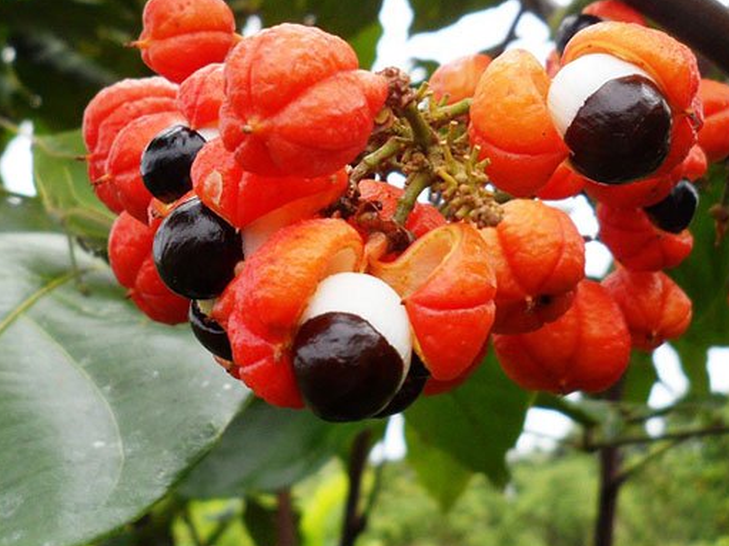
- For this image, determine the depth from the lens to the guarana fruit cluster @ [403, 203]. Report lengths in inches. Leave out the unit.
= 8.3
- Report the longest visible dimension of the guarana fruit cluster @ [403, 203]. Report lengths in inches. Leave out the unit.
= 2.8
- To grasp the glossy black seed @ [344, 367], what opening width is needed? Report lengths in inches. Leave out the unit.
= 0.5
